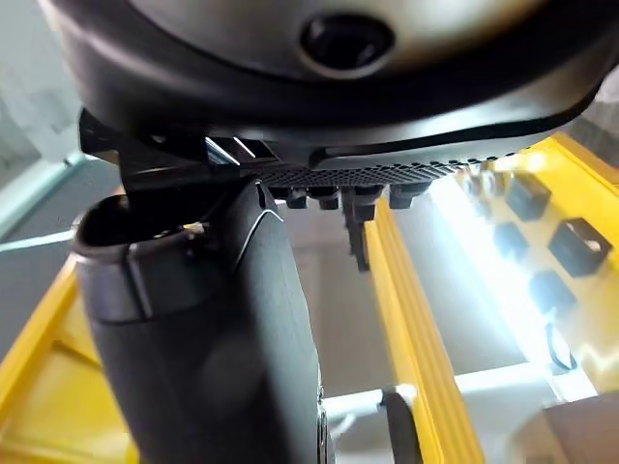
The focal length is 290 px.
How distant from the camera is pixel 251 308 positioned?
0.058 meters

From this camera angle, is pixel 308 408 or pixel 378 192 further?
pixel 378 192

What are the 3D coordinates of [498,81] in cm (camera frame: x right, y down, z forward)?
(2.9, -2.5, 4.6)

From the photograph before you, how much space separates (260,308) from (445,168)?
0.061 metres

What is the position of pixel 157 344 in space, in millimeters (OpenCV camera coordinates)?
(-28, 19, 52)

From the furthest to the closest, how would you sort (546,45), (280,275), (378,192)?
(378,192)
(280,275)
(546,45)

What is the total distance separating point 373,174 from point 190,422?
76mm

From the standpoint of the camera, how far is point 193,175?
0.064 metres

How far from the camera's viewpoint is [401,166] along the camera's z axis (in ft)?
0.252

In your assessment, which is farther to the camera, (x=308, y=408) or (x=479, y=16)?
(x=308, y=408)

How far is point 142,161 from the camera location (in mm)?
63

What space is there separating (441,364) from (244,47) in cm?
44.1

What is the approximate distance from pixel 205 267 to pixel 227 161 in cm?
3.8

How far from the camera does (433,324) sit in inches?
16.73

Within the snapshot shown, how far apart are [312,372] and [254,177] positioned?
60 mm

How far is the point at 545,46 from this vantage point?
0.043m

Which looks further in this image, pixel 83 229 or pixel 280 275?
pixel 280 275

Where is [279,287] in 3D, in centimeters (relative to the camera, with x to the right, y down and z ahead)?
(-0.9, 1.2, 7.2)

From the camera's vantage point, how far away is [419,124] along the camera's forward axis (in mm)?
51

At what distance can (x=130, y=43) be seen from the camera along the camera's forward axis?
43 millimetres

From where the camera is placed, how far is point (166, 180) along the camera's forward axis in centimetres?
6.3

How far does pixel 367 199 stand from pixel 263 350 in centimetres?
9.0

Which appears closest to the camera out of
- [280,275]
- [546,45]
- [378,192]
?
[546,45]
